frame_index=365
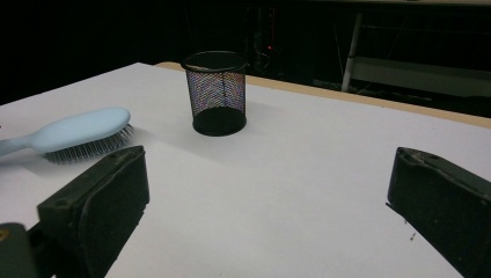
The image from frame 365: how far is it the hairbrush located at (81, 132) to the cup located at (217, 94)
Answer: They're about 17.3 cm apart.
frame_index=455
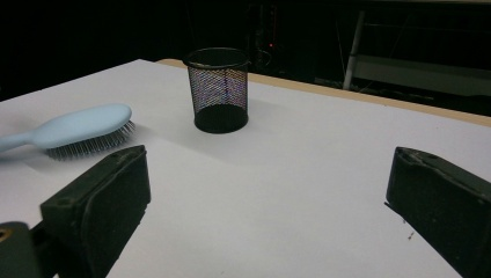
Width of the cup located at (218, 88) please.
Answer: I'd estimate 7.5 cm.
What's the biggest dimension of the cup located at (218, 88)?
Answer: Looks like 12.7 cm.
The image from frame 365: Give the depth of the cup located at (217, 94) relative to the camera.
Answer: 32.5 cm or so.
